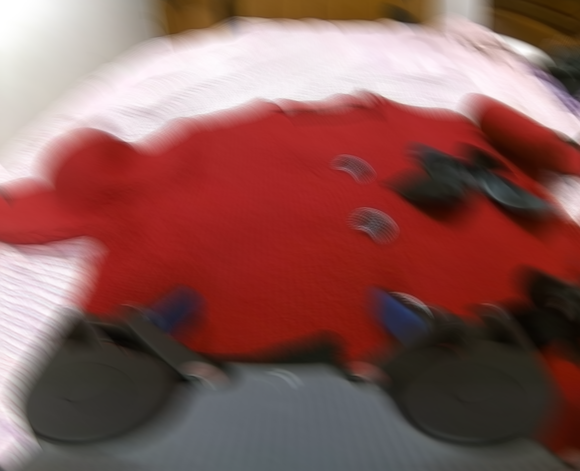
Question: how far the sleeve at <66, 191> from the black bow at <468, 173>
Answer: Roughly 40.4 centimeters.

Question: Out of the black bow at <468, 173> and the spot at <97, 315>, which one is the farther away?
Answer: The black bow at <468, 173>, it's more distant.

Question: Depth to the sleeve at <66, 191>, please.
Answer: Looks like 21.1 centimeters.

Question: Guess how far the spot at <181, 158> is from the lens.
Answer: Maybe 25.9 centimeters.

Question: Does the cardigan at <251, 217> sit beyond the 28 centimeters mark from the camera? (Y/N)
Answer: N

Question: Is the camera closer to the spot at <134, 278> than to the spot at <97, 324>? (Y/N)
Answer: N

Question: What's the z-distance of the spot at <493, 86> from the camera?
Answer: 42.4 centimeters or so.

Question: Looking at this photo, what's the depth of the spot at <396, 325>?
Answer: The depth is 11.1 centimeters.

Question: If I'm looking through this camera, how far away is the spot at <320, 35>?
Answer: I'd say 74.8 centimeters.

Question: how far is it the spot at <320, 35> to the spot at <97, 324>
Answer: Approximately 98.8 centimeters.

